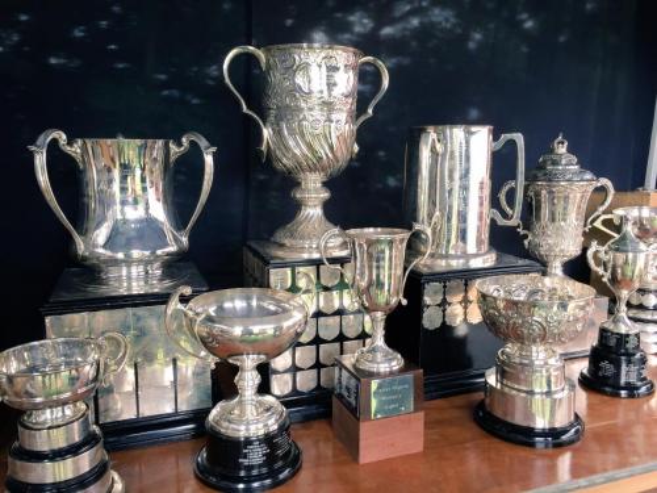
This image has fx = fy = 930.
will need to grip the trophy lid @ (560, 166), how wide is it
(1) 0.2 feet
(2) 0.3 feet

2

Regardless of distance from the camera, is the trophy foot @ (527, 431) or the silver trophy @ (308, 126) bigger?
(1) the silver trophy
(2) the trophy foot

1

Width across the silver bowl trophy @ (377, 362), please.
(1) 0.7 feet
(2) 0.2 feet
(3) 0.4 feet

3

